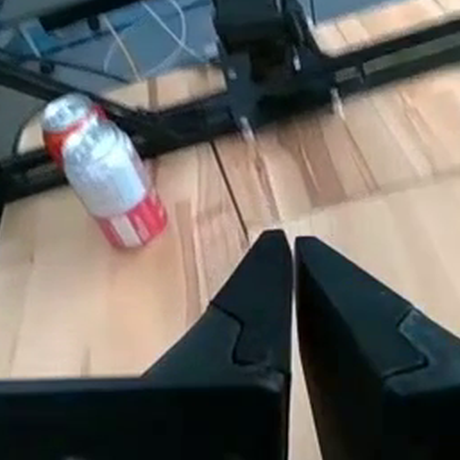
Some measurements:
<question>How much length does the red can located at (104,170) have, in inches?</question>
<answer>It comes to about 5 inches.</answer>
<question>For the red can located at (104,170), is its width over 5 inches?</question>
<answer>no</answer>
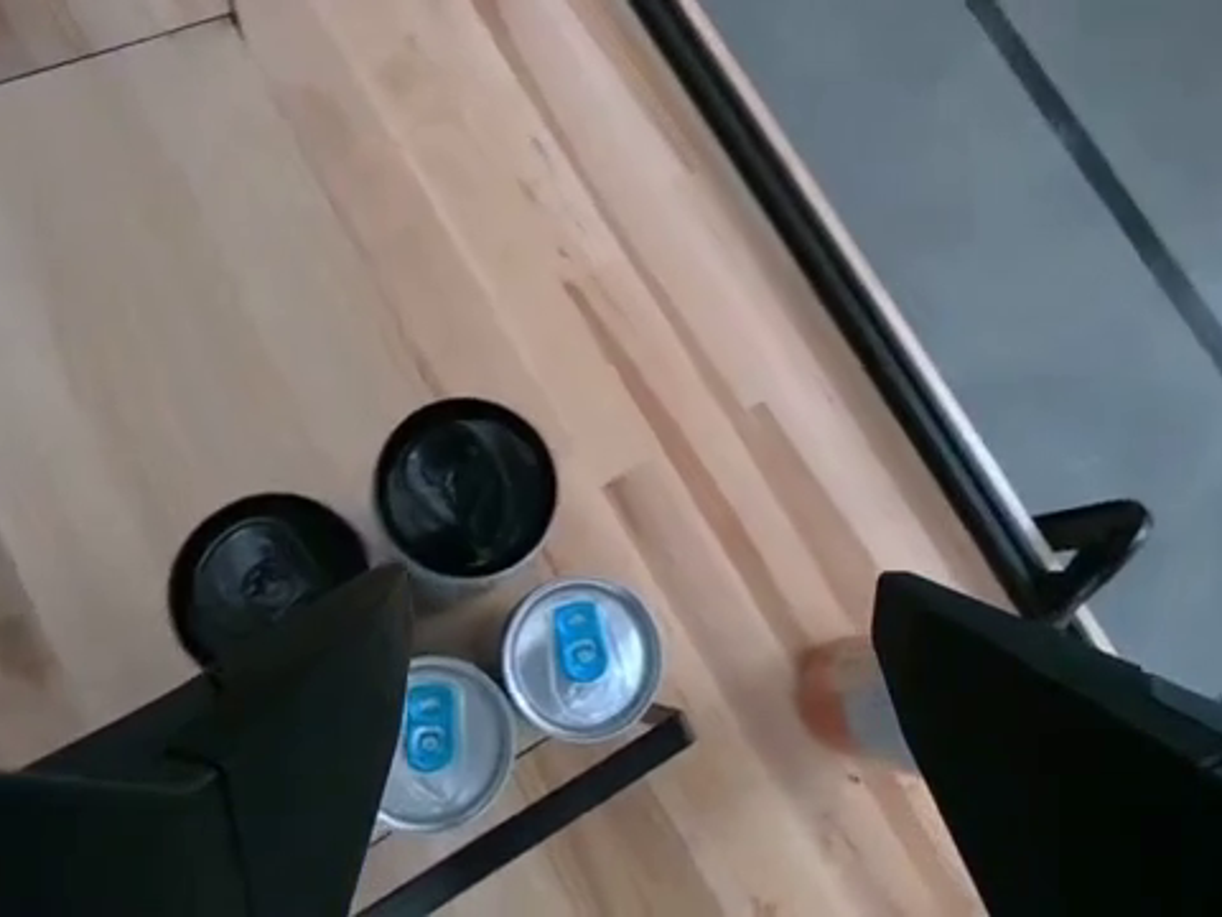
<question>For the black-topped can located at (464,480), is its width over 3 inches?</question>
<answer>no</answer>
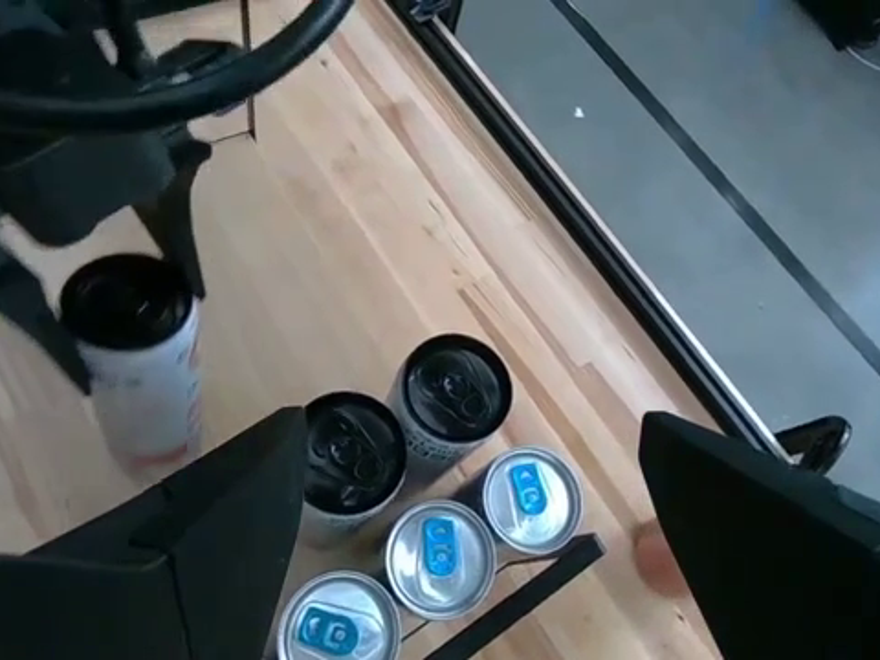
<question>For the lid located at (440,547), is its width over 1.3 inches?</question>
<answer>yes</answer>
